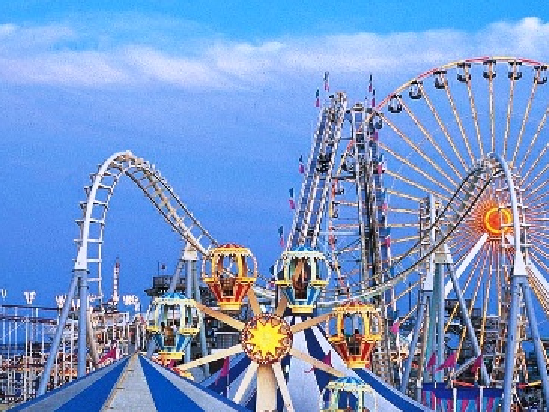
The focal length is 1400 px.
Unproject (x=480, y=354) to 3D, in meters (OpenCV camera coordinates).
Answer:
(4.95, 3.56, 33.70)

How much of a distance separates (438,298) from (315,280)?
24.7 feet

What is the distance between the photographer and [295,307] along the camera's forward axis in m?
29.9

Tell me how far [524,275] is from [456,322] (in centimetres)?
2809

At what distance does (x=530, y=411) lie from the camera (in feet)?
173

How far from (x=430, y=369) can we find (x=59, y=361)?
20259 mm

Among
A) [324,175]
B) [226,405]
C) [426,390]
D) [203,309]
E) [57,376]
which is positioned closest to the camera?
[226,405]

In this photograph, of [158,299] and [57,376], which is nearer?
[158,299]

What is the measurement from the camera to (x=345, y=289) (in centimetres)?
3582

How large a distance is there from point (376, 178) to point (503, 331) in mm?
8625

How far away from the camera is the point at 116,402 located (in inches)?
710

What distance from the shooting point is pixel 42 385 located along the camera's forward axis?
27.8 metres

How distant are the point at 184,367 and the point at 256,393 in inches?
63.0

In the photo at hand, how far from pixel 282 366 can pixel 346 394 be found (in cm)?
317

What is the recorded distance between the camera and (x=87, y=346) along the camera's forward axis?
33.1 meters

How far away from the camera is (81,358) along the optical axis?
29533 mm

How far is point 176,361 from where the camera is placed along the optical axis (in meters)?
30.2

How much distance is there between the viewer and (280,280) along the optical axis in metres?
29.7

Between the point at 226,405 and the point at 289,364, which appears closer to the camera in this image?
the point at 226,405

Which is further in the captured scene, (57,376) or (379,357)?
(57,376)

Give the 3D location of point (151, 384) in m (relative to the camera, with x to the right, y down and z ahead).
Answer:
(-1.63, 2.36, 18.52)

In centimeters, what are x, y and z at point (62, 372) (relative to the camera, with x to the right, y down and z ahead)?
(-744, 583, 4902)

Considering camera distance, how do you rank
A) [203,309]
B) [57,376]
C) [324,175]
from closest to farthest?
[203,309] → [324,175] → [57,376]
